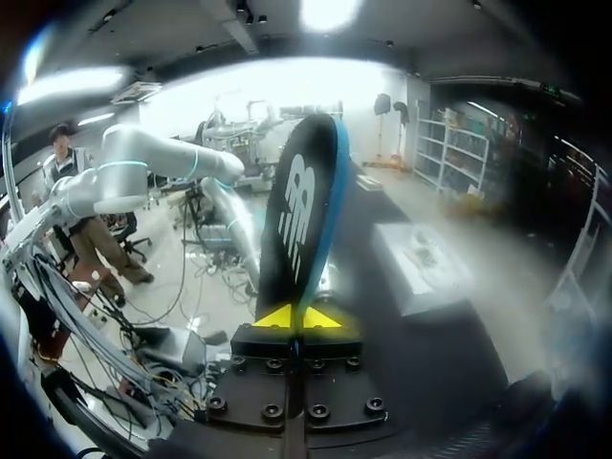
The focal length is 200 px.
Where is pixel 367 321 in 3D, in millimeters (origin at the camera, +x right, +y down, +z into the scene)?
(195, 260, 518)

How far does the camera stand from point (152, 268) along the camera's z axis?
182.3 cm

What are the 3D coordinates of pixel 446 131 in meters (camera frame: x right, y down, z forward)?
(2.877, -1.974, 2.834)

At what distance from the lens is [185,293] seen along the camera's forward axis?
1549 mm

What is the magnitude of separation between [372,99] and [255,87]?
2596mm

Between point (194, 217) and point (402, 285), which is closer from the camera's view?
point (402, 285)

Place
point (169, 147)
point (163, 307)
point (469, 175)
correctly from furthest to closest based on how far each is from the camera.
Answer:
1. point (469, 175)
2. point (163, 307)
3. point (169, 147)

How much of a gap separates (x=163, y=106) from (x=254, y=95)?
7.593 feet

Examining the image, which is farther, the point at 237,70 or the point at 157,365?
the point at 237,70

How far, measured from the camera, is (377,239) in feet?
2.47

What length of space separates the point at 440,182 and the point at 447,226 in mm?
1592

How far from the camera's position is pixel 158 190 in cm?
411.7

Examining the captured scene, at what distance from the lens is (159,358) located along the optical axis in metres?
0.74

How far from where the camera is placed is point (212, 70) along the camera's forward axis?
3060 millimetres

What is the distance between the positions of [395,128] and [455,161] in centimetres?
179.1

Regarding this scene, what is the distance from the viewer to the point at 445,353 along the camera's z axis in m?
0.38

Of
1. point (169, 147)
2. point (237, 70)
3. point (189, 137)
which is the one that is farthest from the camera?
point (189, 137)

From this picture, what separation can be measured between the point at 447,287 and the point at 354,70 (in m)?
4.73

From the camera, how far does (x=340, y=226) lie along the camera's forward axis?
96.7 centimetres

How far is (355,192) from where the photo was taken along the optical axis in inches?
52.60

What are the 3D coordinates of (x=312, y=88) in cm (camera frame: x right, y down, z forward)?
(26.0, -305.4, 351.8)

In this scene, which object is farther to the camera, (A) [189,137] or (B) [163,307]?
(A) [189,137]

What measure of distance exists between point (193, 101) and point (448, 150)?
5.54 m
